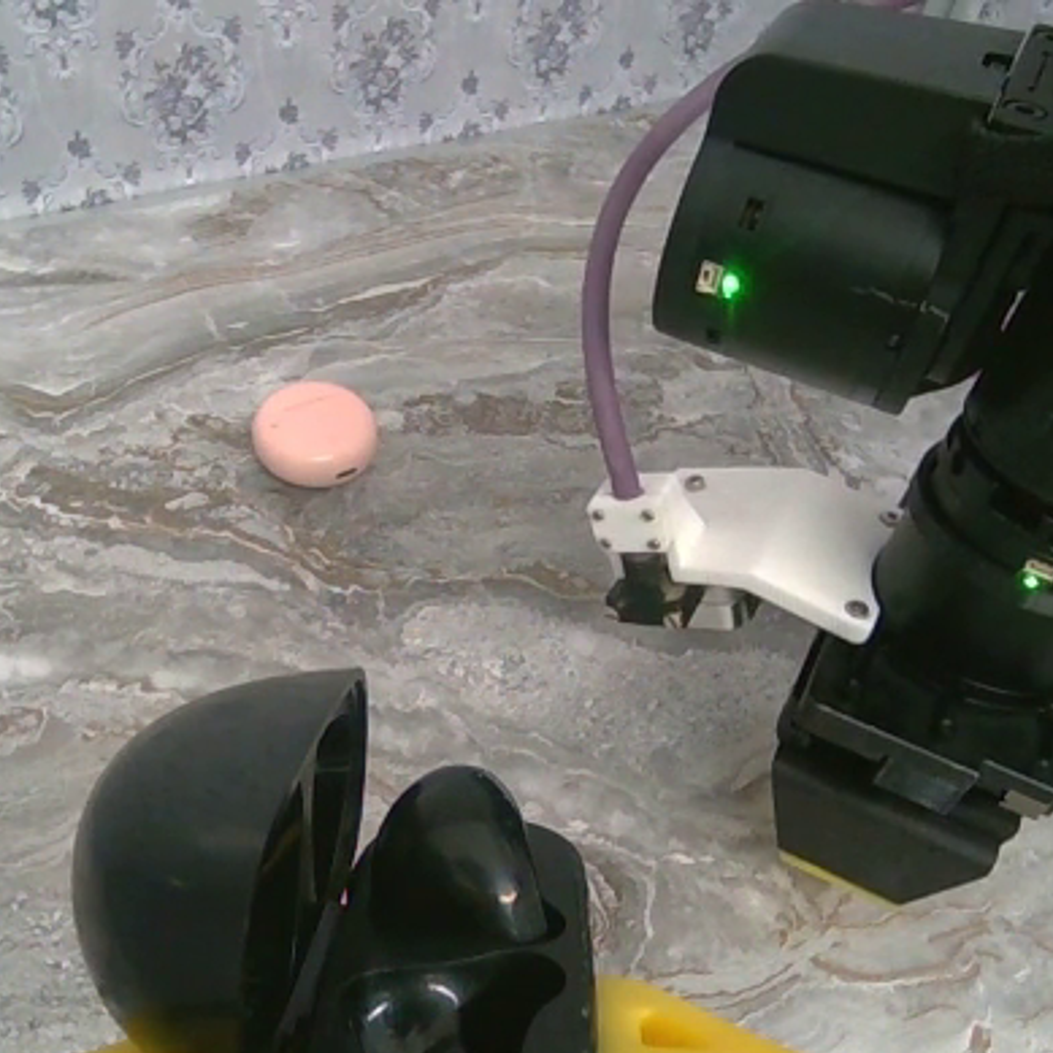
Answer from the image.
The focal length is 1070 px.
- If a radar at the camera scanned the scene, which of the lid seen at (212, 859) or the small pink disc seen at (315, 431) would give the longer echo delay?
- the small pink disc
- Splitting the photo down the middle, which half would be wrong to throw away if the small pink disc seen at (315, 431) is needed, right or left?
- left
